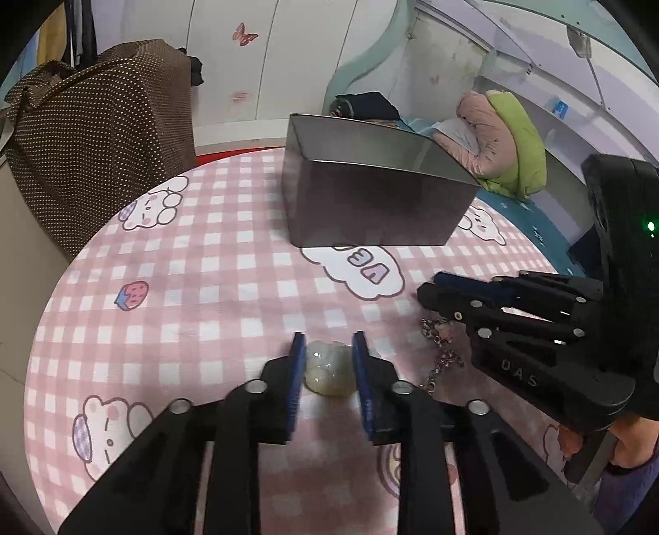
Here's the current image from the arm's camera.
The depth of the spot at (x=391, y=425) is 2.6 in.
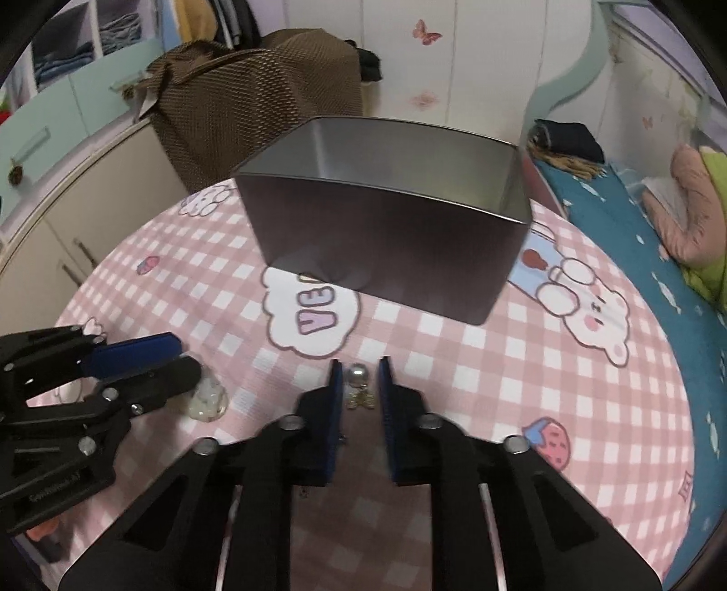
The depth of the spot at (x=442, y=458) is 2.4 in.
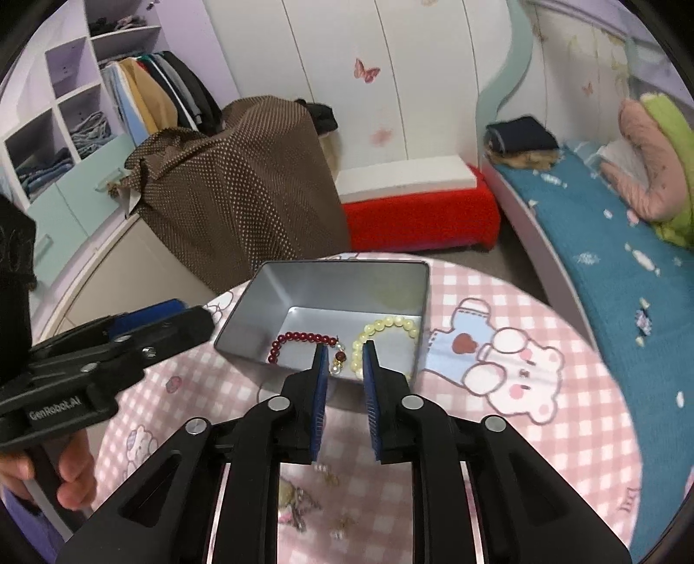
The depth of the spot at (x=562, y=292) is 22.0 in.
